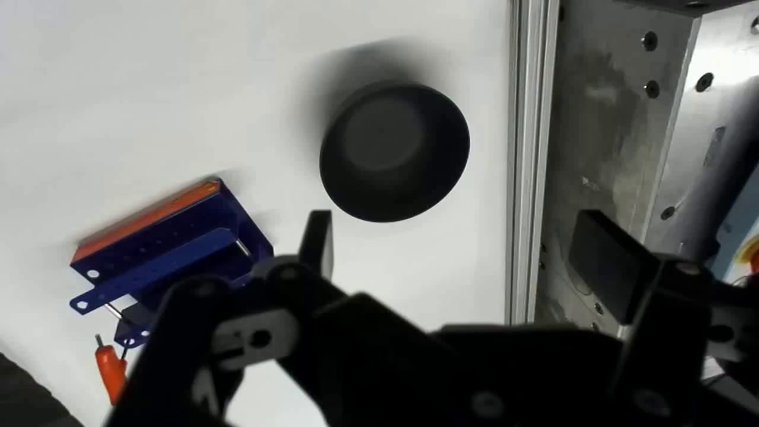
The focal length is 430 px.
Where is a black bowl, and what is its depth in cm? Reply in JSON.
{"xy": [394, 153], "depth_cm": 51.0}
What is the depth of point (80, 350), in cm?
56.8
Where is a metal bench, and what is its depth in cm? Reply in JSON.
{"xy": [605, 118], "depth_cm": 43.5}
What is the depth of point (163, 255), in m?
0.446
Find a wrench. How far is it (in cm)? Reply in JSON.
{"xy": [111, 373], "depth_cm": 43.2}
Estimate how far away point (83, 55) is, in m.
0.394
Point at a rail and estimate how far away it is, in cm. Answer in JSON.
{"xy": [529, 177], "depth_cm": 54.5}
